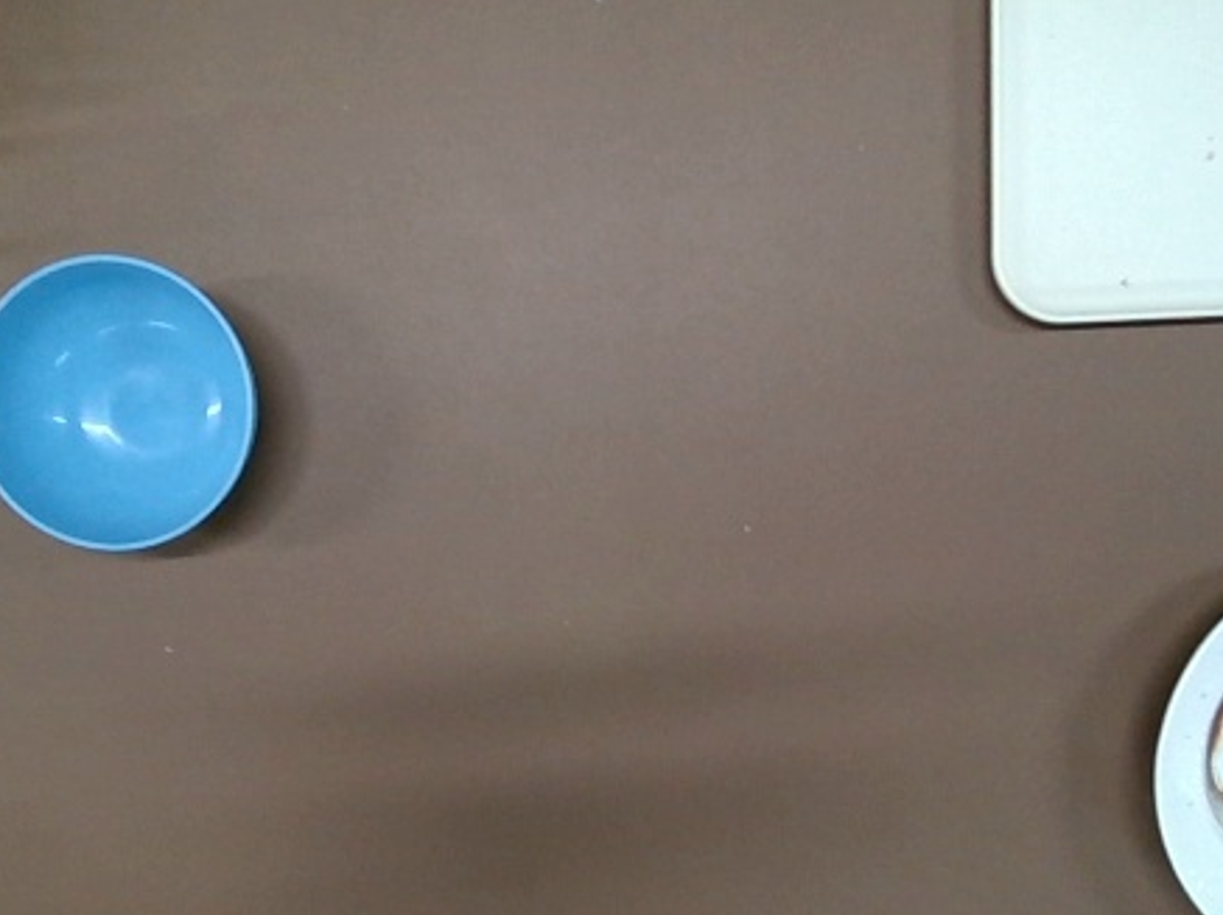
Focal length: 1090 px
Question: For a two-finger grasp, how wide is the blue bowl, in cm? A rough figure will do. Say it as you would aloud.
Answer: thirteen centimetres

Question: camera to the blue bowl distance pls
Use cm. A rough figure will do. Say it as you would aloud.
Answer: fifty-four centimetres

